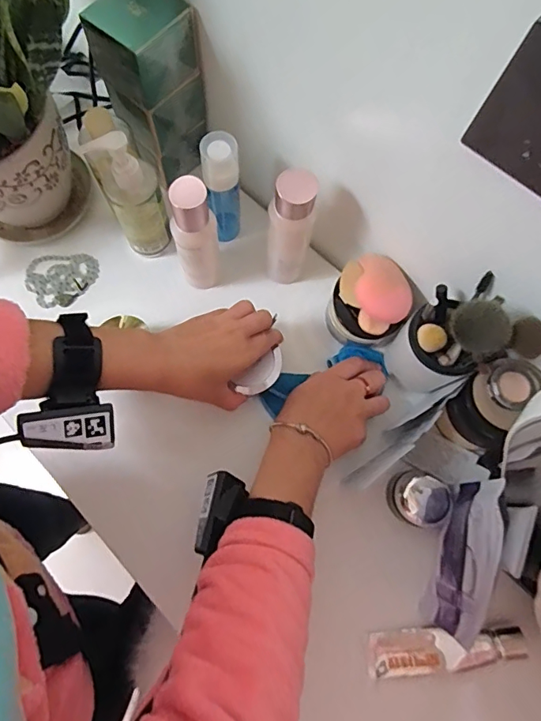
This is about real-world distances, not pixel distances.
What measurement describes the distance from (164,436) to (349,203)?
314 mm

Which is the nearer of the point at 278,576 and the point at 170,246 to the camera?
the point at 278,576

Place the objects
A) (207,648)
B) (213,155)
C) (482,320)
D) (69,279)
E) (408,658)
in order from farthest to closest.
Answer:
(69,279), (408,658), (213,155), (482,320), (207,648)

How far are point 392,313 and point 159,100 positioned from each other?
310mm

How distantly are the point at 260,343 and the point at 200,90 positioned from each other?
0.942ft

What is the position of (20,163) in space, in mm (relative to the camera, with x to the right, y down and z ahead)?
(-243, -192, 427)

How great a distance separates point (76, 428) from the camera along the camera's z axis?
35.5 cm

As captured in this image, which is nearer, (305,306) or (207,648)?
(207,648)

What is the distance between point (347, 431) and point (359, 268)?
0.525 feet

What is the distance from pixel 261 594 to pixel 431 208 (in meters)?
0.36

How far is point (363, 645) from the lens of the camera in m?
0.47

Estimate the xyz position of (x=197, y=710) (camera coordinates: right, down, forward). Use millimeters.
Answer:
(-44, 199, 293)

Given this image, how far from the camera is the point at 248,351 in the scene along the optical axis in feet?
1.43

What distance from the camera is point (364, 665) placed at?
1.532 ft

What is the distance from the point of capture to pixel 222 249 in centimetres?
57.1

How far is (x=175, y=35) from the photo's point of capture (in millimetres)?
403

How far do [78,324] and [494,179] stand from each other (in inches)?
14.62

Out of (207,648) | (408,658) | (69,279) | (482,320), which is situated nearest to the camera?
(207,648)

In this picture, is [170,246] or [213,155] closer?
[213,155]

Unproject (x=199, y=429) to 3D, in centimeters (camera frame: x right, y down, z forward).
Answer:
(-8.0, 7.3, 52.8)

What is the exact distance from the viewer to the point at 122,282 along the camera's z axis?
55.5 cm

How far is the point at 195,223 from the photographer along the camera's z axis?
432 millimetres

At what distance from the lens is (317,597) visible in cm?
49.0
